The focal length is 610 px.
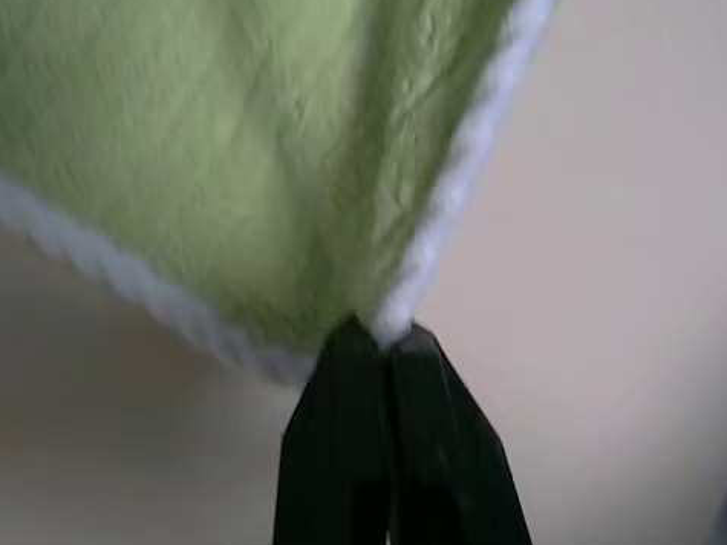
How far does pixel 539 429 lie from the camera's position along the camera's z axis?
200mm

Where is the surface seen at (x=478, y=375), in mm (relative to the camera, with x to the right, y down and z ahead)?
(35, 32, 188)

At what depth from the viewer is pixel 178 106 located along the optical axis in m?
0.113

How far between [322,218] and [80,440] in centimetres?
8.7

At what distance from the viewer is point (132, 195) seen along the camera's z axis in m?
0.115

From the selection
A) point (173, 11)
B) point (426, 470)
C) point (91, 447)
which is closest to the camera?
point (426, 470)

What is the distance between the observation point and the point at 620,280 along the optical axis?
201 millimetres

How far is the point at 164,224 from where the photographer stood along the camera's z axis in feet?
0.388

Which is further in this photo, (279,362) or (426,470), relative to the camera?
(279,362)

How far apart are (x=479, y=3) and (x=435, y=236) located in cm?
4.7

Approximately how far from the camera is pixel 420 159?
0.388 feet

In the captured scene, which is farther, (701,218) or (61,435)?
(701,218)

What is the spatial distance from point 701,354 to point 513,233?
3.59 inches

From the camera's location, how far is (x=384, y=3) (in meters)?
0.119

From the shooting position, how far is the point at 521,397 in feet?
0.640

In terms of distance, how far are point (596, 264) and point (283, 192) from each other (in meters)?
0.117

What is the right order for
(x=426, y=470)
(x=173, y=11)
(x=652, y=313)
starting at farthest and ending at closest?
(x=652, y=313)
(x=173, y=11)
(x=426, y=470)

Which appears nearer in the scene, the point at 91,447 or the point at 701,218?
the point at 91,447

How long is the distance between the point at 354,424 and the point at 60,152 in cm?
8.2

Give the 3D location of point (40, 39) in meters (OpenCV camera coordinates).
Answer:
(-0.066, -0.048, 0.117)

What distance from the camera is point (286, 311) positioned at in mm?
128

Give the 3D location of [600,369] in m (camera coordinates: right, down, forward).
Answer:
(0.079, 0.032, 0.204)

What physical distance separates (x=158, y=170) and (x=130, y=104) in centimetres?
1.3
